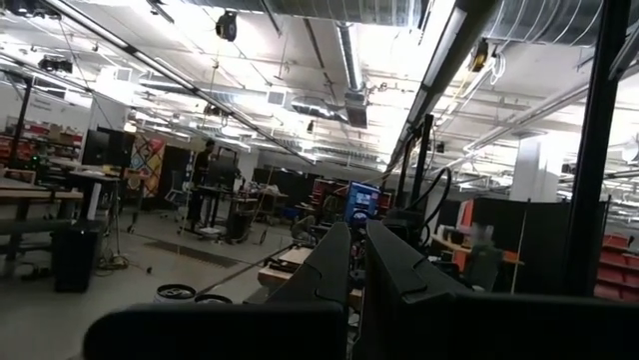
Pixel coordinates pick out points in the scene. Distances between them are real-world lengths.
Query: I'd like to know the distance between pixel <288, 140> and pixel <76, 299>. Tell me briefly.
Result: Estimated: 3.79 m.
Query: Along the viewing direction, how far away is pixel <507, 115>? Tell me briefly.
Result: Depth: 4.51 m.
Query: Depth estimate for pixel <223, 111>, please. Tell me briefly.
Result: Estimated at 5.51 m.
Query: Between pixel <295, 122> and pixel <16, 330>, what's the distance? Answer in a sentence.
Result: They're about 4.39 m apart.
Query: How far is pixel <242, 227> to pixel <507, 115>? Tell me briefly.
Result: Roughly 4.42 m in a straight line.
Query: What's the z-distance of pixel <76, 299> from the camera? Tell me briefly.
Result: 2.72 m.
Query: depth from camera for pixel <242, 227>
Tell me briefly.
Result: Close to 5.50 m.
Query: Which sits further from the lens, pixel <16, 330> or pixel <288, 140>? Tell me briefly.
Result: Probably pixel <288, 140>.
